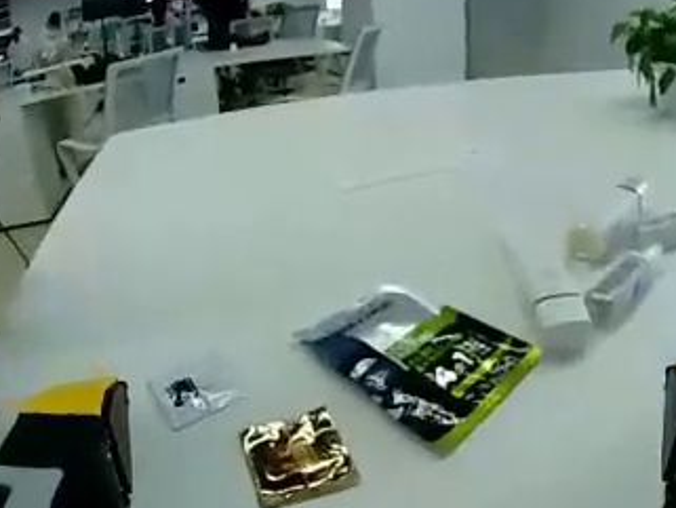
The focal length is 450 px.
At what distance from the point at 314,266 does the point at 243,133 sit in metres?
0.553

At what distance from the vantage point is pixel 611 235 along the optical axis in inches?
15.45

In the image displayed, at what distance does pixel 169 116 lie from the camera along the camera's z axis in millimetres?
1890

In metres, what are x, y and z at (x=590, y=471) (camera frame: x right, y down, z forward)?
(0.147, 0.143, 0.221)

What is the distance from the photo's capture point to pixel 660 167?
57.5 cm

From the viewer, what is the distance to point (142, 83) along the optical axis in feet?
5.321

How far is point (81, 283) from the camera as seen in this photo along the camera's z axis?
45.9 cm

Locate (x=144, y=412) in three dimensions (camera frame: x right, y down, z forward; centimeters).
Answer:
(-14.9, 12.6, 30.5)

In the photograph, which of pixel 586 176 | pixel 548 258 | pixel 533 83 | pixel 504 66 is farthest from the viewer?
pixel 504 66

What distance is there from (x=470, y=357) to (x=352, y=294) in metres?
0.133

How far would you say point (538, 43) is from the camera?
2.879m

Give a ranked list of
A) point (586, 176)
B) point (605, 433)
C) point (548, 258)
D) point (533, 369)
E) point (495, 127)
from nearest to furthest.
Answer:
point (605, 433) → point (533, 369) → point (548, 258) → point (586, 176) → point (495, 127)

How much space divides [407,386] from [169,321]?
227 millimetres

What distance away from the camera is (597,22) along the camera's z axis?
2.293 m

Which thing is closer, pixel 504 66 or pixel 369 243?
pixel 369 243

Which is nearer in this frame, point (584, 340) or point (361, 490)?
point (361, 490)

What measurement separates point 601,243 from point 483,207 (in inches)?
6.75

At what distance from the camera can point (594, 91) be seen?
41.46 inches

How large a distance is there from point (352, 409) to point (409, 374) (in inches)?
1.96

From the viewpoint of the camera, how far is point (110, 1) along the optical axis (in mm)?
4202

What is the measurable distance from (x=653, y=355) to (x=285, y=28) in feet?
12.705

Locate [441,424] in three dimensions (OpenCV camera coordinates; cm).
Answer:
(6.4, 11.4, 27.4)

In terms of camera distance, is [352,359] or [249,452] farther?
[352,359]
